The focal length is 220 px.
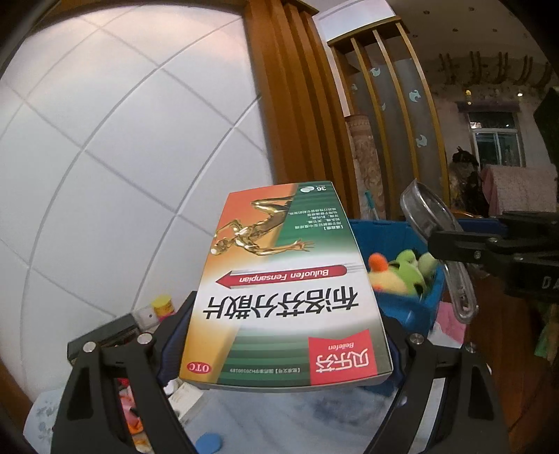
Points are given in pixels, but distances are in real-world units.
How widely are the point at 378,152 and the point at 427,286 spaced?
1.252 m

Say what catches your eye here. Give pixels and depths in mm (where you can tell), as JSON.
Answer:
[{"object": "plush toy", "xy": [401, 276], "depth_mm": 395}, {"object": "metal clamp", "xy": [436, 244], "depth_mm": 112}, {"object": "blue disc", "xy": [208, 442]}]

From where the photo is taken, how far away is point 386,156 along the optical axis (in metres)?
1.297

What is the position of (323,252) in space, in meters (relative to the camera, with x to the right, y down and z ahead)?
(0.023, 0.008, 0.108)

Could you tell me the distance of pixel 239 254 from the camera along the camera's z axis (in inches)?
4.53

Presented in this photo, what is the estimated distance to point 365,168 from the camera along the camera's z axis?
1.204 meters

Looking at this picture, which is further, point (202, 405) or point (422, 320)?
point (202, 405)

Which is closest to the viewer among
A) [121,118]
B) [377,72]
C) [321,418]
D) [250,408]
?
[321,418]

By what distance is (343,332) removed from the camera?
0.075 metres

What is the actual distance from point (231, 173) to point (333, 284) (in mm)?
781

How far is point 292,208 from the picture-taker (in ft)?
0.462

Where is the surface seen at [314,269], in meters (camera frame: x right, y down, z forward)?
(0.017, 0.016, 0.101)

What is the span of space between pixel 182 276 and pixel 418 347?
751mm

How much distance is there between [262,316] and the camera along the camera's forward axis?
0.279 ft

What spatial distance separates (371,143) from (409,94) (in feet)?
1.744

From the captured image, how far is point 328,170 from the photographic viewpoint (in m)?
0.953

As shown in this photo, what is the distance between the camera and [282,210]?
0.462 ft

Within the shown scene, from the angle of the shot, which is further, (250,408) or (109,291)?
(109,291)
